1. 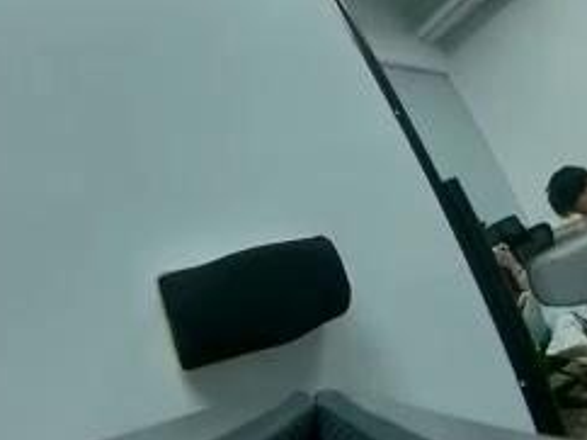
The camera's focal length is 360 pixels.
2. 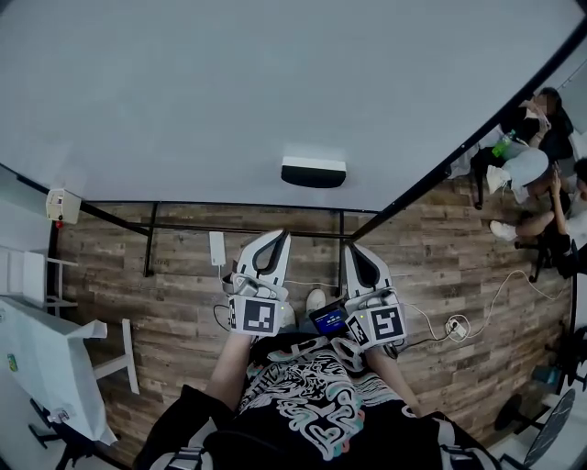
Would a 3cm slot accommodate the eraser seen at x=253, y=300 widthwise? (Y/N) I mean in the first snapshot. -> N
